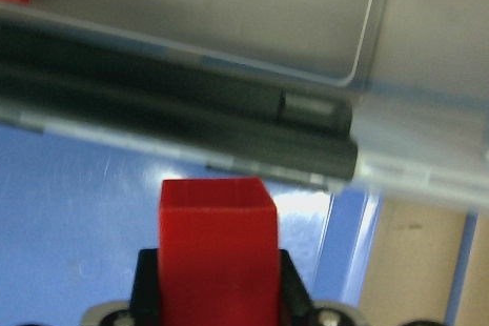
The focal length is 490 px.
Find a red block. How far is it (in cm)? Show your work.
Pixel: (218, 223)
Edges: (159, 262), (279, 262)
Span in the image = 279 − 159 = 120 px
Real span ≈ 3.2 cm
Depth = focal length × real span / span in the image = 490 × 3.2 / 120 = 13.1 cm
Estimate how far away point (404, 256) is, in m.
0.384
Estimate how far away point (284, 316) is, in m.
0.127
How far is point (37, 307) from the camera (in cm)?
36.5
